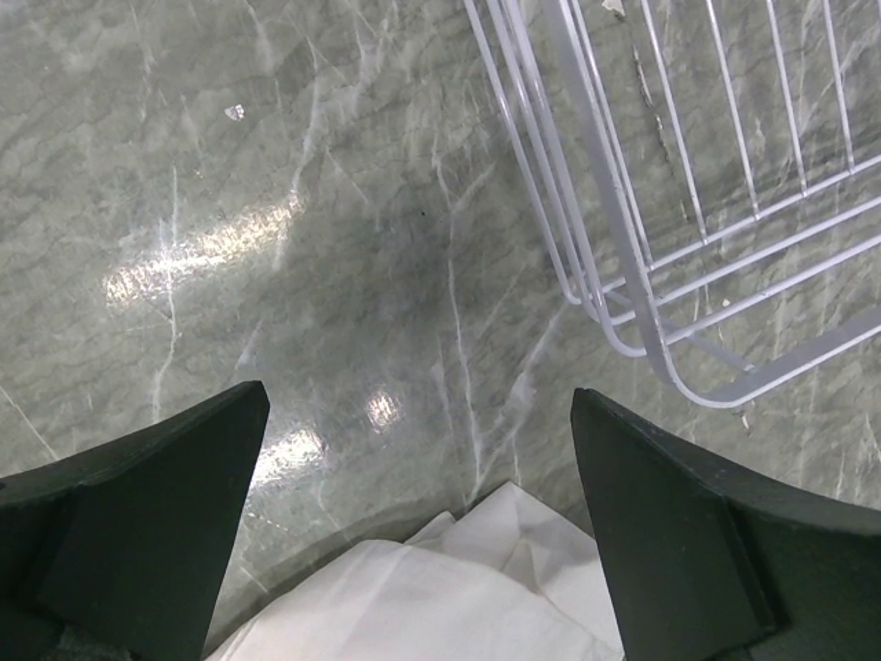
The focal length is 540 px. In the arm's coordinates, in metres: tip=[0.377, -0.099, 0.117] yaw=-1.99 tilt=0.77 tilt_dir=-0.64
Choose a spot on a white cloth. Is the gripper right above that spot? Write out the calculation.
White cloth: pixel (500, 584)
Going straight down, the gripper lands at: (381, 342)
Gap right in the picture ~ 0.047 m
Gap up in the picture ~ -0.101 m
Picture right, in the arm's axes = (cos(yaw), sin(yaw)) = (cos(-1.99), sin(-1.99)) = (-0.407, -0.913)
Picture up, in the arm's axes = (-sin(yaw), cos(yaw)) = (0.913, -0.407)
Move = gap right * picture right + gap up * picture up = 0.047 * (-0.407, -0.913) + (-0.101) * (0.913, -0.407) = (-0.111, -0.002) m
Goal = tip + move = (0.377, -0.099) + (-0.111, -0.002) = (0.266, -0.101) m
Length of the move = sqrt((-0.111)**2 + (-0.002)**2) = 0.111 m
Lined up (within 0.02 m)? 0.111 >= 0.02, so no
